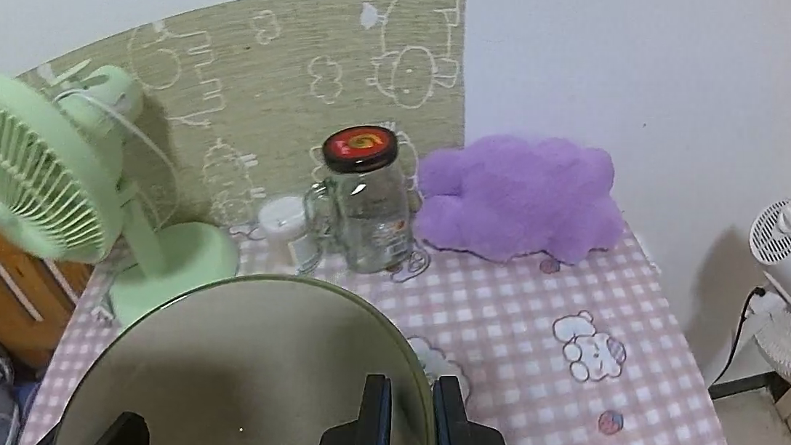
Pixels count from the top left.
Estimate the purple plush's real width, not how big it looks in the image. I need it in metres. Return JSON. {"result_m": 0.122}
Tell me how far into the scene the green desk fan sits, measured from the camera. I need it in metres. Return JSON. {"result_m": 0.232}
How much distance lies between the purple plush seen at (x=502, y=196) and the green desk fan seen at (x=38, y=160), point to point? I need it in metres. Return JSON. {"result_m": 0.415}
